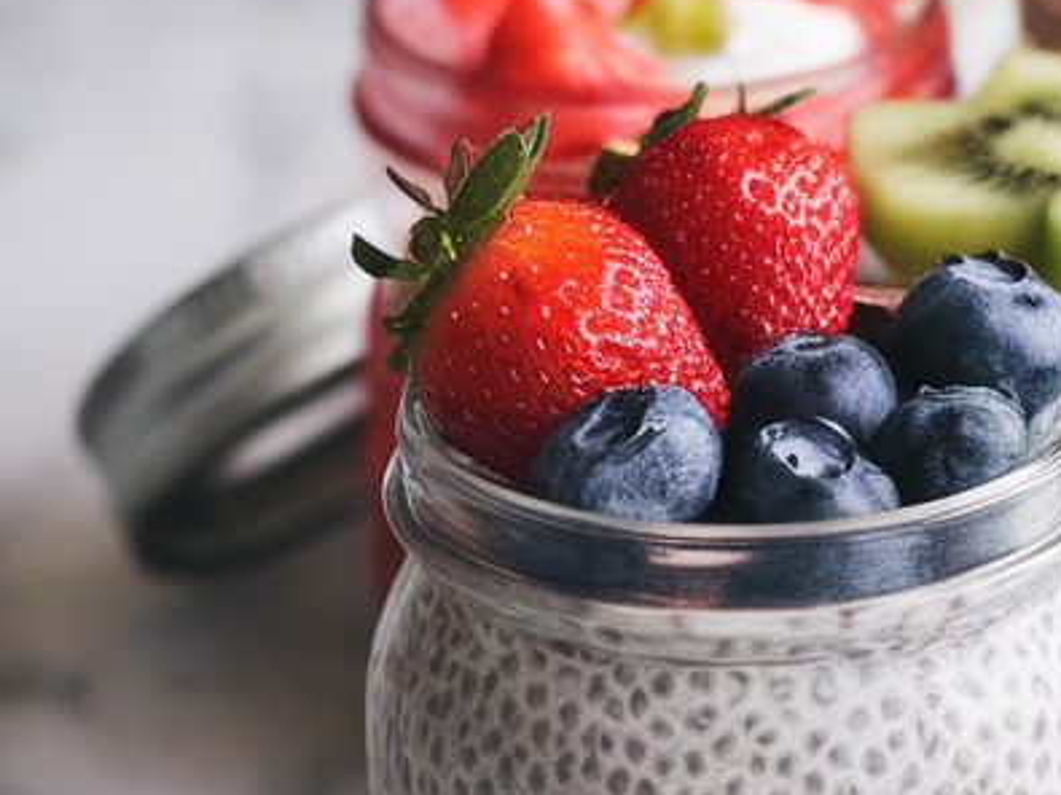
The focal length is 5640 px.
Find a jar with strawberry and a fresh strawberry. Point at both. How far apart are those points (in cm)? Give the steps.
Jar with strawberry: at (737, 729), depth ≈ 53.8 cm
Fresh strawberry: at (530, 307), depth ≈ 54.6 cm
Offset in the image plane ≈ 4.5 cm
Depth offset = 54.6 - 53.8 = 0.8 cm
Total distance = √(offset in the image plane² + depth offset²) = √(4.5² + 0.8²) = 4.6 cm
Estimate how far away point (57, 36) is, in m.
0.870
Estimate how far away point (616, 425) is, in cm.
53.7
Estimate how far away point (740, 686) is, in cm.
53.7
